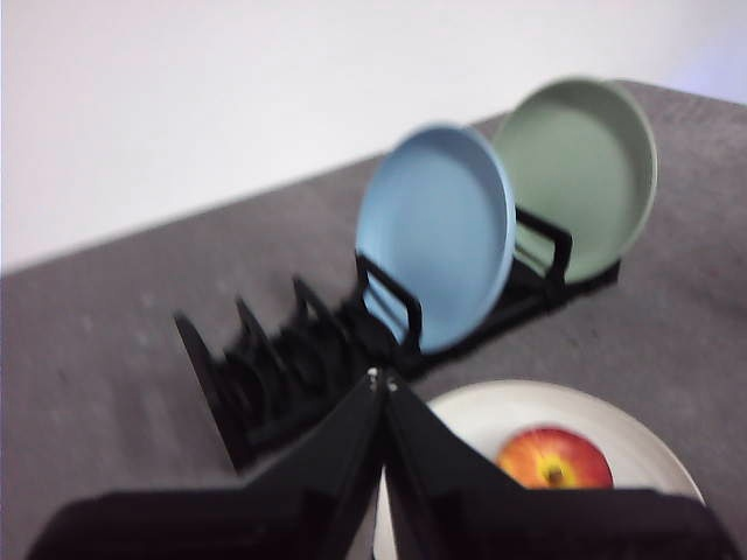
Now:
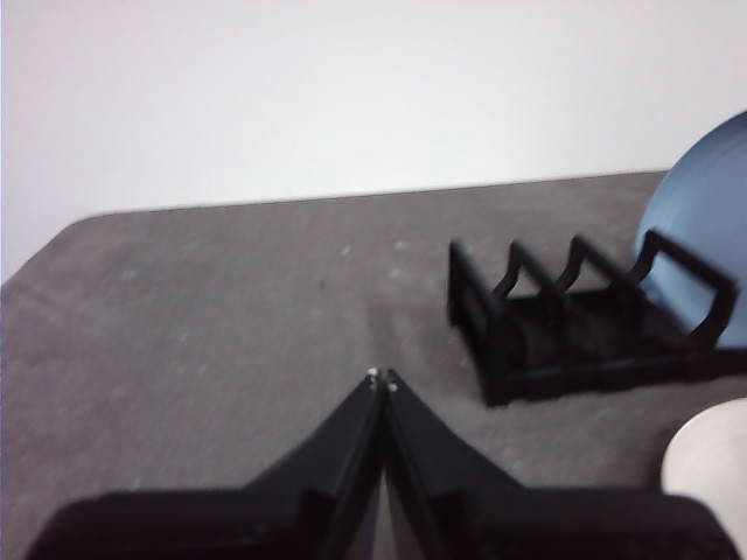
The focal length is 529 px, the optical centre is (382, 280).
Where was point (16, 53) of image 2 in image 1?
out of view
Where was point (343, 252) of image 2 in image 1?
[84, 326]
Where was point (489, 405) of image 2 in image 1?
[236, 468]
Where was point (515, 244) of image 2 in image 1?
[240, 299]
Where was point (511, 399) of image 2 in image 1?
[257, 454]
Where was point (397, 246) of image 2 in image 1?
[144, 304]
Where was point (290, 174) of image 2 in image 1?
[9, 240]
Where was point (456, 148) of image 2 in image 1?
[194, 172]
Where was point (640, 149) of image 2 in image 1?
[370, 136]
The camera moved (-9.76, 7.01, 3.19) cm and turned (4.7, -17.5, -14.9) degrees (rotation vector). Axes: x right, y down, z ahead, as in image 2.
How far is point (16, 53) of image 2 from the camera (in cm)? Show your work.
In image 1: out of view, so can't triangulate
Depth ≈ 65.7 cm
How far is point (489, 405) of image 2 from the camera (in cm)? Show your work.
In image 1: (236, 468)
Lens distortion: small
With the camera's turn undone = (236, 468) rotated by (-4.7, 17.5, 14.9) degrees = (350, 485)
Disparity in x = 350 − 489 = -139 px
Pixels from centre = 350 − 382 = -32 px
Depth = (focal length × move right − pixels from centre × move ahead) ÷ disparity = (529 × (-9.76) − (-32) × 3.19) ÷ (-139) = (-5163.04 − (-102.08)) ÷ (-139) = -5060.96 ÷ (-139) = 36.4 cm
